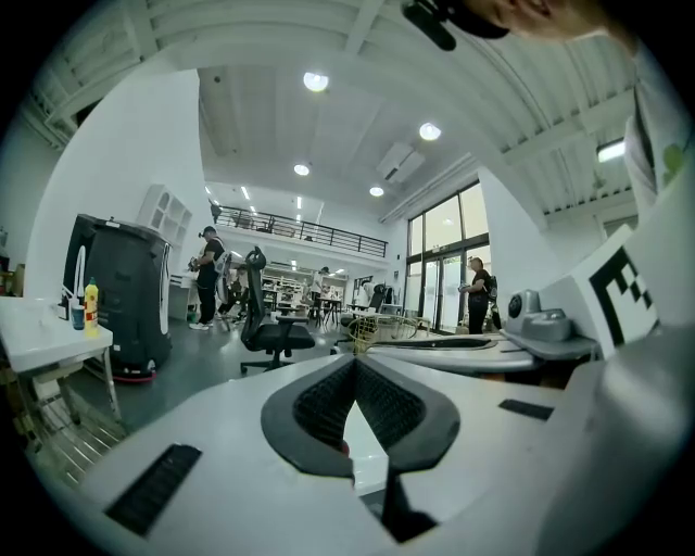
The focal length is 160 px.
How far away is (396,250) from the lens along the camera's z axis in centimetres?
633.3

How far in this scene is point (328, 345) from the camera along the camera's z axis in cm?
243.2

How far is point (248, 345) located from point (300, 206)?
6.615 meters

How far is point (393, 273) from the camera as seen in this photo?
628.7 cm

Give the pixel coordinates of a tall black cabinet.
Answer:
(126, 304)

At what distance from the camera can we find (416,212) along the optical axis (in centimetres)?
560.3

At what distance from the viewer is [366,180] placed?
538.2 cm

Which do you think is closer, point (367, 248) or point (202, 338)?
point (202, 338)

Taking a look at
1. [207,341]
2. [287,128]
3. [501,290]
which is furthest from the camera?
[287,128]

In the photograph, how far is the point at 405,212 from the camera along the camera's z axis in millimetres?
5782

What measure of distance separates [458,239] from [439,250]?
69.7 cm

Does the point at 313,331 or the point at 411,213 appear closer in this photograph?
the point at 313,331

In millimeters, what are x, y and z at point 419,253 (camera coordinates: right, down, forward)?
(2408, -805, 5408)

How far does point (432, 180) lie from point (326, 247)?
412.6cm

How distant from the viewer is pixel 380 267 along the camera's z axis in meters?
6.602

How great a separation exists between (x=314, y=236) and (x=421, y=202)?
4124 millimetres

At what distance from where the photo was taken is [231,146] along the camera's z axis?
13.223ft

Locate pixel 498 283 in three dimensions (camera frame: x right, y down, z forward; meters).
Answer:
(2.910, 0.143, 2.562)
